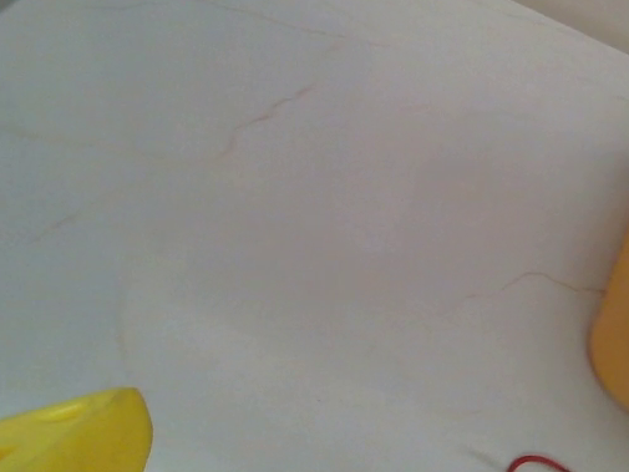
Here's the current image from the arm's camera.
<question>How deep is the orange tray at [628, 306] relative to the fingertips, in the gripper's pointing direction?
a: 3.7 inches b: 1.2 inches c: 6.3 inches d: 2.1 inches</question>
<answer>c</answer>
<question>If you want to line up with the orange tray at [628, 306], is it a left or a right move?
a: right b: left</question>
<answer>a</answer>
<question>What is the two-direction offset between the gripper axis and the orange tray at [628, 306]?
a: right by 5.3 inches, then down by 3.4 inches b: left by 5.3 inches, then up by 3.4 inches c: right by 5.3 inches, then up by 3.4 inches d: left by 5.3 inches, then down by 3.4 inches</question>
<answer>a</answer>
